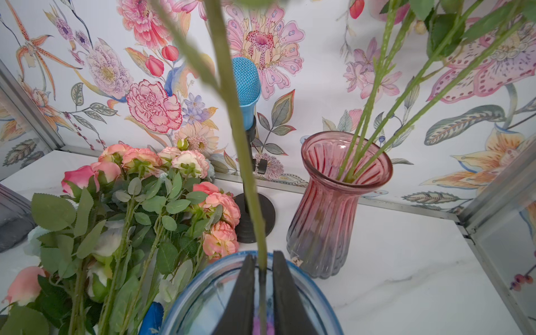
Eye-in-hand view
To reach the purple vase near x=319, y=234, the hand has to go right.
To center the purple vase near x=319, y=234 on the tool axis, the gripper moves 8 cm right and 12 cm down.
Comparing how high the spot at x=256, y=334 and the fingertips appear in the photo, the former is lower.
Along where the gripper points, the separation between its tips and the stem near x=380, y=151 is 14 cm.
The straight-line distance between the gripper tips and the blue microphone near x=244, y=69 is 18 cm.
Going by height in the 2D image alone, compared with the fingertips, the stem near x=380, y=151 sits higher.
